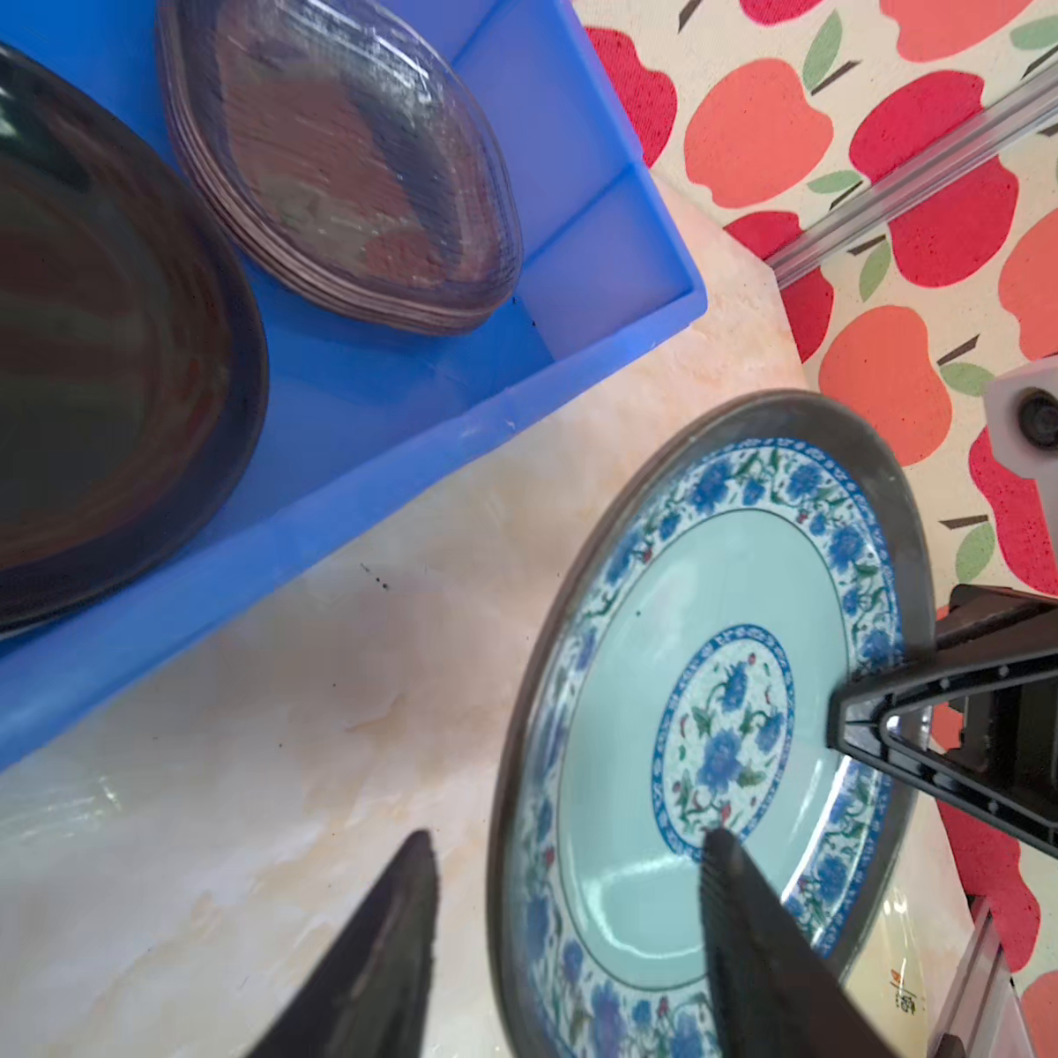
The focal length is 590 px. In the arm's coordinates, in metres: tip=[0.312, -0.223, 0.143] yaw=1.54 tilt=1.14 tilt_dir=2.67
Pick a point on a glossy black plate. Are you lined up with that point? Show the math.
Glossy black plate: at (5, 350)
Going straight down, the gripper lands at: (531, 861)
Offset right in the picture: about -0.098 m
Offset up in the picture: about 0.110 m
Picture right, in the arm's axes = (cos(yaw), sin(yaw)) = (cos(1.54), sin(1.54)) = (0.031, 1.000)
Picture up, in the arm's axes = (-sin(yaw), cos(yaw)) = (-1.000, 0.031)
Move = offset right * picture right + offset up * picture up = -0.098 * (0.031, 1.000) + 0.110 * (-1.000, 0.031) = (-0.113, -0.095) m
New position = tip + move = (0.312, -0.223) + (-0.113, -0.095) = (0.199, -0.318) m
Distance to move = sqrt((-0.113)^2 + (-0.095)^2) = 0.148 m
Lined up (within 0.02 m)? 0.148 >= 0.02, so no
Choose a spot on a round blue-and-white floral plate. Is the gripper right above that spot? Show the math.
Round blue-and-white floral plate: at (746, 589)
Going straight down, the gripper lands at: (531, 861)
Offset right in the picture: about 0.048 m
Offset up in the picture: about 0.054 m
Picture right, in the arm's axes = (cos(yaw), sin(yaw)) = (cos(1.54), sin(1.54)) = (0.031, 1.000)
Picture up, in the arm's axes = (-sin(yaw), cos(yaw)) = (-1.000, 0.031)
Move = offset right * picture right + offset up * picture up = 0.048 * (0.031, 1.000) + 0.054 * (-1.000, 0.031) = (-0.053, 0.050) m
New position = tip + move = (0.312, -0.223) + (-0.053, 0.050) = (0.259, -0.173) m
Distance to move = sqrt((-0.053)^2 + 0.050^2) = 0.073 m
Lined up (within 0.02 m)? 0.073 >= 0.02, so no
